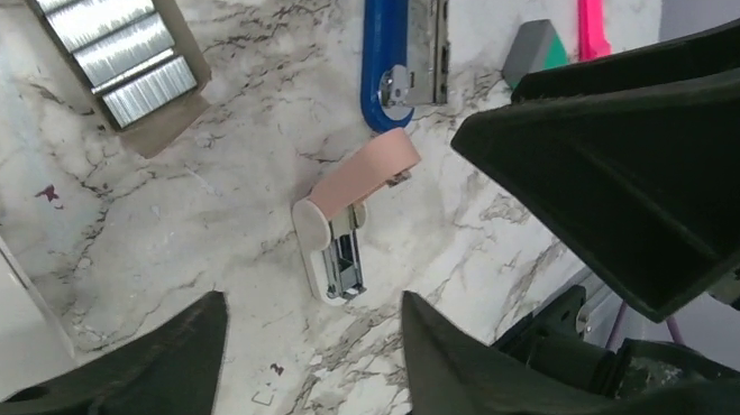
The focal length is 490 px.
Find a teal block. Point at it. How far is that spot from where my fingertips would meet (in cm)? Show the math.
Where the fingertips would meet: at (311, 301), depth: about 14.9 cm
Teal block: at (535, 51), depth: about 31.9 cm
Forward = object depth - fingertip depth = 31.9 - 14.9 = 17.0 cm
Right of the fingertips: about 13.9 cm
Down from the fingertips: about -14.4 cm
Total distance = sqrt(forward^2 + right^2 + down^2) = sqrt(17.0^2 + 13.9^2 + (-14.4)^2) = 26.3 cm
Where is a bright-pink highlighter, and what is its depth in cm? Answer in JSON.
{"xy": [593, 10], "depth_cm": 38.2}
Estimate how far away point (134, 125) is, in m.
0.176
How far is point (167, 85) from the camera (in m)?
0.181
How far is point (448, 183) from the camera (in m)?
0.316
